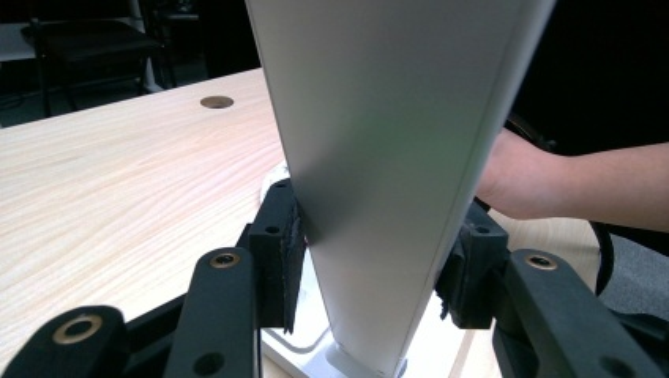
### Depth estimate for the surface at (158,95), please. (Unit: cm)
51.7 cm

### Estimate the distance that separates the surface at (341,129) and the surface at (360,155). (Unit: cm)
0.6 cm

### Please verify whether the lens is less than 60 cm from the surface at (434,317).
yes

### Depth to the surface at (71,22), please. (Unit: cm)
140.7 cm

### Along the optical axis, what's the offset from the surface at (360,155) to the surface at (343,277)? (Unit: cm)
4.3 cm

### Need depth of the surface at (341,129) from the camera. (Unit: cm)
6.2 cm

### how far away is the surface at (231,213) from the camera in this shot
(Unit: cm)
32.3 cm

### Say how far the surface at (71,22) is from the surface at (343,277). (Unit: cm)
183.9 cm

